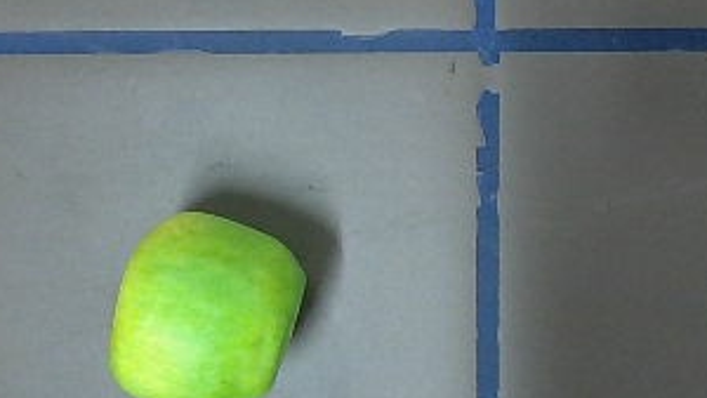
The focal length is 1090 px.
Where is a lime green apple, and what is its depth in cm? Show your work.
Location: (206, 309)
Edges: (119, 292), (292, 342)
Size in the image = √((292 - 119)² + (342 - 292)²) = 180 px
True size ≈ 6.9 cm
Depth = focal length × true size / size in the image = 1090 × 6.9 / 180 = 41.8 cm
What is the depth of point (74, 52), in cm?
47.6
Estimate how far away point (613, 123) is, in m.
0.471
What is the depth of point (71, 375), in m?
0.496
